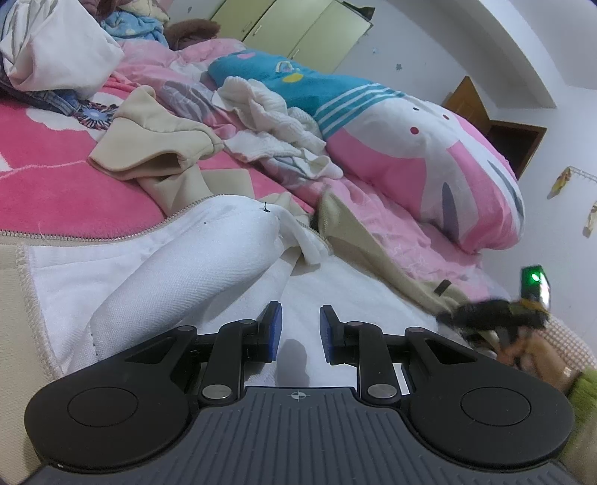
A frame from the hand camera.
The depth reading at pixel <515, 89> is 6.6 feet.
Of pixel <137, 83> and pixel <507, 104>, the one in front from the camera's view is pixel <137, 83>.
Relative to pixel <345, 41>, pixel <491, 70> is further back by 1.1 feet.
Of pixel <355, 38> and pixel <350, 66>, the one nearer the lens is pixel <355, 38>.
